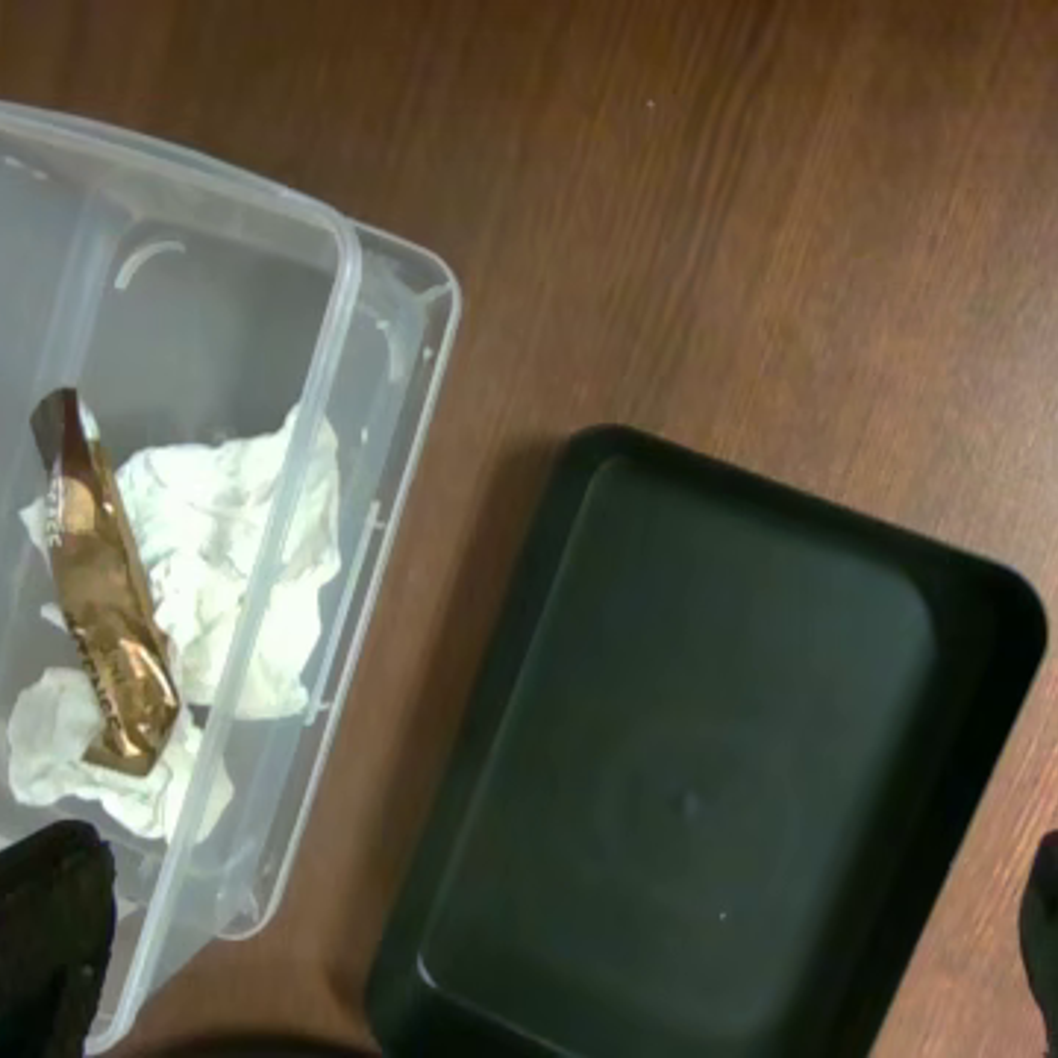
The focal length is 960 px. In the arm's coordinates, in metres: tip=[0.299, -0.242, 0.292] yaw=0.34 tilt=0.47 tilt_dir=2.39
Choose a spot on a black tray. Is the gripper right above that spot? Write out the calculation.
Black tray: at (762, 659)
Spot straight below the gripper: (736, 605)
Offset right in the image ≈ 0.011 m
Offset up in the image ≈ -0.022 m
Image right, in the arm's axes = (cos(yaw), sin(yaw)) = (cos(0.34), sin(0.34)) = (0.943, 0.333)
Image up, in the arm's axes = (-sin(yaw), cos(yaw)) = (-0.333, 0.943)
Move = offset right × image right + offset up × image up = 0.011 × (0.943, 0.333) + (-0.022) × (-0.333, 0.943) = (0.018, -0.017) m
Goal = tip + move = (0.299, -0.242) + (0.018, -0.017) = (0.317, -0.259) m
Distance to move = √(0.018² + (-0.017)²) = 0.025 m
Lined up (within 0.02 m)? 0.025 ≥ 0.02, so no
